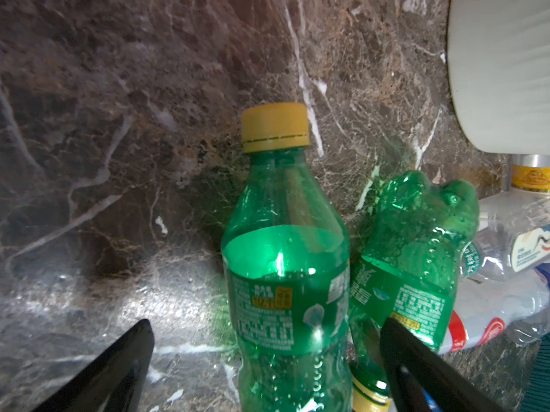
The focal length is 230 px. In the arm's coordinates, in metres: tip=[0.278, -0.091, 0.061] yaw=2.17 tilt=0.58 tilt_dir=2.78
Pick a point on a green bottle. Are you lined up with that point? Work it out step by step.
Green bottle: pixel (284, 267)
Spot straight below the gripper: (262, 332)
Error right in the image ≈ 0.007 m
Error up in the image ≈ 0.027 m
Image right, in the arm's axes = (cos(yaw), sin(yaw)) = (cos(2.17), sin(2.17)) = (-0.564, 0.826)
Image up, in the arm's axes = (-sin(yaw), cos(yaw)) = (-0.826, -0.564)
Move = error right · image right + error up · image up = 0.007 · (-0.564, 0.826) + 0.027 · (-0.826, -0.564) = (-0.026, -0.009) m
Goal = tip + move = (0.278, -0.091) + (-0.026, -0.009) = (0.252, -0.100) m
Distance to move = √((-0.026)² + (-0.009)²) = 0.028 m
Lined up (within 0.02 m)? 0.028 ≥ 0.02, so no
